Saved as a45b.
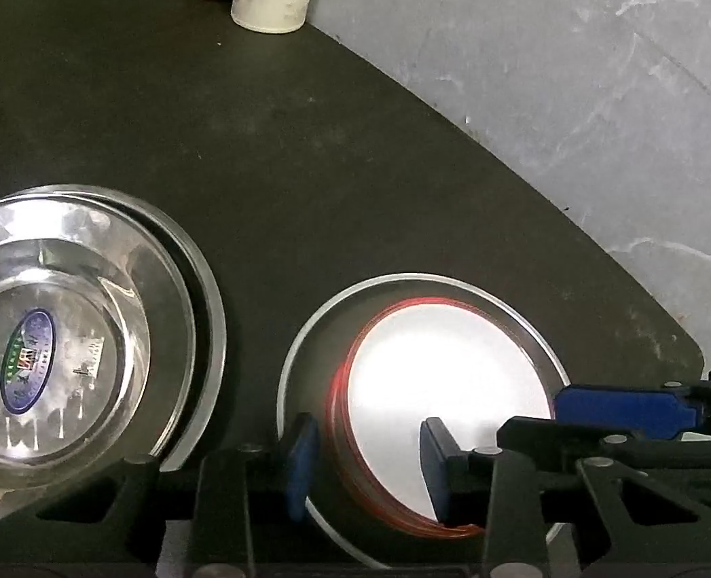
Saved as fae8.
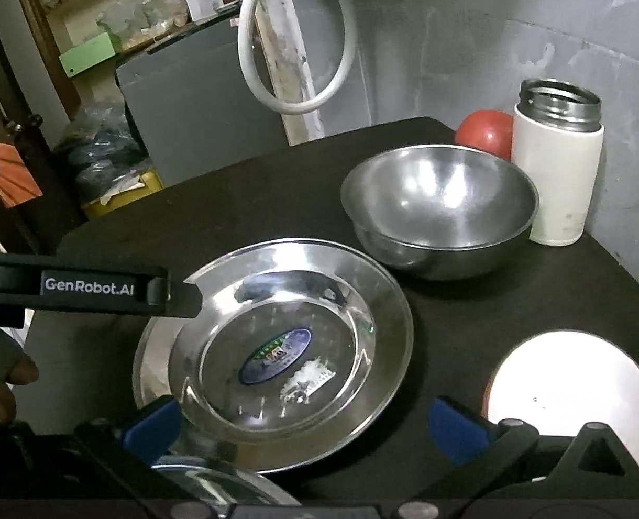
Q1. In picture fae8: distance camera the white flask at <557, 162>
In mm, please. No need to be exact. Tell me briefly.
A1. About 212 mm.

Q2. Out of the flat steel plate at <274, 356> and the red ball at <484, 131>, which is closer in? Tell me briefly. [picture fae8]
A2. Should be the flat steel plate.

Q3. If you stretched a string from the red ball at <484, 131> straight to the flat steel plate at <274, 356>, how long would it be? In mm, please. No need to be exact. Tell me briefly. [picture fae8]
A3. It's about 231 mm.

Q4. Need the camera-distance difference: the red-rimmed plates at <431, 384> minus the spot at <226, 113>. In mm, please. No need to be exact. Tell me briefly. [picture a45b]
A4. Depth difference is -151 mm.

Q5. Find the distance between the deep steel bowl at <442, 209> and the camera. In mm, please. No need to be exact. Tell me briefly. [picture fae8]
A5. Around 264 mm.

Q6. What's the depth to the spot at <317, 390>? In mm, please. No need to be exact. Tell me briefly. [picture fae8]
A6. That's 199 mm.

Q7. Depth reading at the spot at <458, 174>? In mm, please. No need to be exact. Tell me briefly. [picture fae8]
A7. Somewhere near 262 mm.

